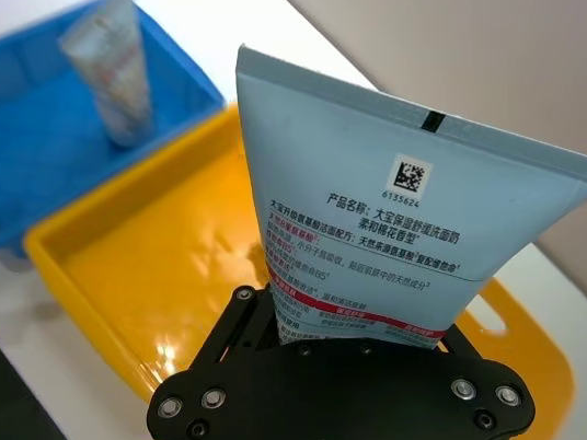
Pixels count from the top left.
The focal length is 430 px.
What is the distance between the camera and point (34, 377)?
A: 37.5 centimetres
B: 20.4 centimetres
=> A: 37.5 centimetres
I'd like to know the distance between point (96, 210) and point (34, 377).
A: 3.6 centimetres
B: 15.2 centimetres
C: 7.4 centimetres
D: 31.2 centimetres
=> B: 15.2 centimetres
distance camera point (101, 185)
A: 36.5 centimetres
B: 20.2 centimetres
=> A: 36.5 centimetres
